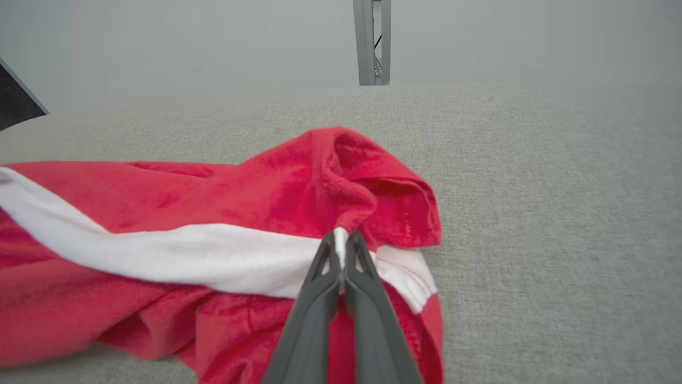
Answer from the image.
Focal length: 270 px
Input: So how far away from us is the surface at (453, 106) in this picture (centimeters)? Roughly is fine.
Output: 26 cm
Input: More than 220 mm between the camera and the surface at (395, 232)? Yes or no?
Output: no
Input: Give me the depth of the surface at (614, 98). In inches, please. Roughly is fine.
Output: 10 in
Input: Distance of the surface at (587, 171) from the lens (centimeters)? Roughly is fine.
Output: 18 cm
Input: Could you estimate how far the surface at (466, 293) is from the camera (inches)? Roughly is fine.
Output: 5 in
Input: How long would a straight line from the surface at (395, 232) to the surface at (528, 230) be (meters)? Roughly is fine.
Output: 0.08 m
